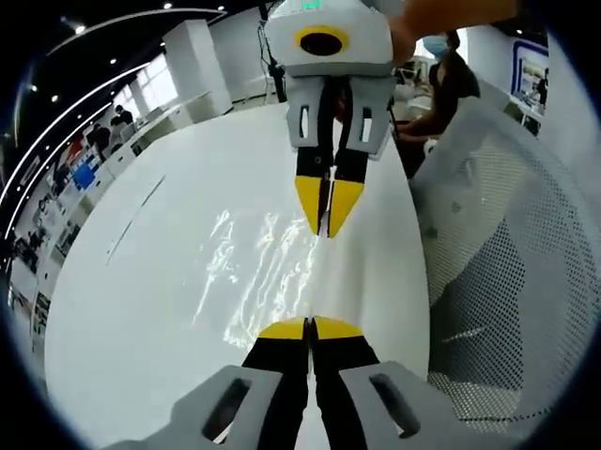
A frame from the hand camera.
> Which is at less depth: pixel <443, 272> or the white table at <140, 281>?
Pixel <443, 272>.
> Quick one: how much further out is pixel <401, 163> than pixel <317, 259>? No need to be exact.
About 0.09 meters.
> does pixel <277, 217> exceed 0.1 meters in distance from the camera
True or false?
True.
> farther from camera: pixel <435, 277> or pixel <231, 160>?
Pixel <231, 160>.
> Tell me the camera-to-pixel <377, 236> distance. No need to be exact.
About 0.23 meters.
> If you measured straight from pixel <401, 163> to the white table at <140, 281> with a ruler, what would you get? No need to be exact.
About 0.50 meters.
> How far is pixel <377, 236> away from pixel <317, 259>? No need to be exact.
About 0.08 meters.
